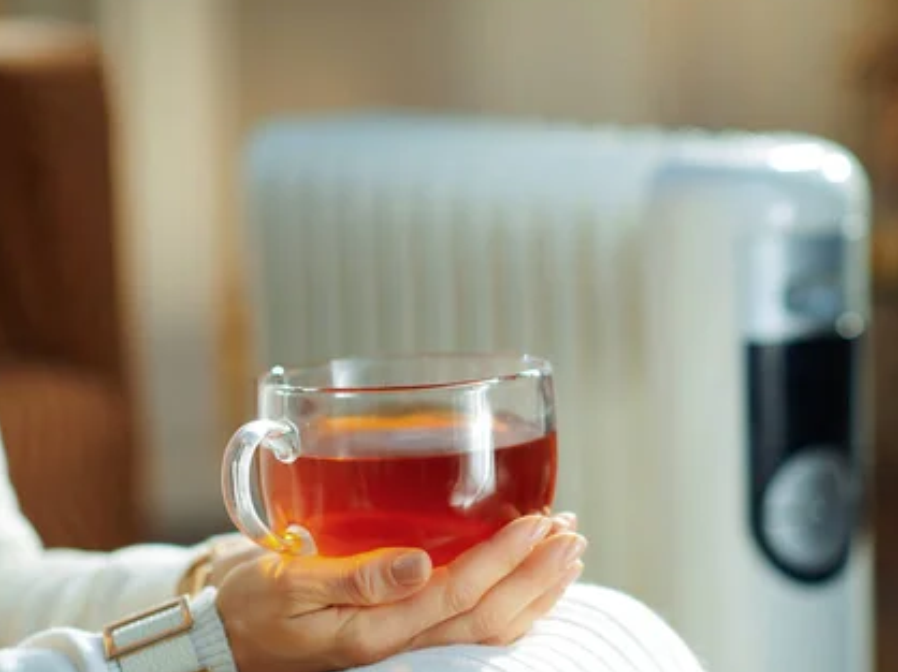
How far does the camera sit from the heater dial at column 808, row 512?
About 1.59 m
For this photo, is the clear glass cup at column 392, row 454 or the heater control panel at column 802, row 402 closer to the camera?
The clear glass cup
What is the true 3D distance from the heater dial at column 808, row 512 to the heater control panel at column 802, row 402?
About 0.06 m
How much distance separates the camera from the spot at pixel column 576, row 297?
About 1.83 m
what depth is the spot at pixel column 99, row 353 at
About 2.01 m
Camera-to-spot at pixel column 471, row 224 range?
About 1.89 m
If I'm looking through this camera, how far away is the spot at pixel column 312, row 232?
About 1.97 m
If you measured straight from the spot at pixel column 576, row 297 to the clear glass cup at column 392, row 454 with a ruler, what would you get?
About 0.85 m
